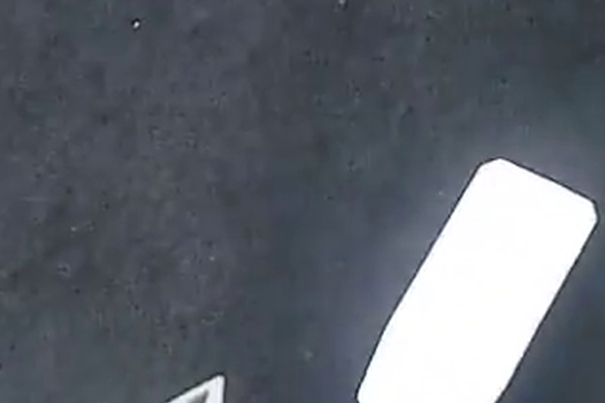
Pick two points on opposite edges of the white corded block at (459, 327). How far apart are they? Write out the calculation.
Actual span: about 2.0 cm
Opposite edges: (405, 296), (519, 362)
Apparent span = sqrt((519 - 405)^2 + (362 - 296)^2) = 132 px
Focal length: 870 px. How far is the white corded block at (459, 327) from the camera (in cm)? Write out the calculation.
Distance = focal length * actual span / apparent span = 870 * 2.0 / 132 = 13.2 cm
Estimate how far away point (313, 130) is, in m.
0.179
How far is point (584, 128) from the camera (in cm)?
17.1
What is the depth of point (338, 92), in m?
0.180
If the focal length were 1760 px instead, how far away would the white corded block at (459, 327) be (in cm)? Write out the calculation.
Distance = focal length * actual span / apparent span = 1760 * 2.0 / 132 = 26.7 cm
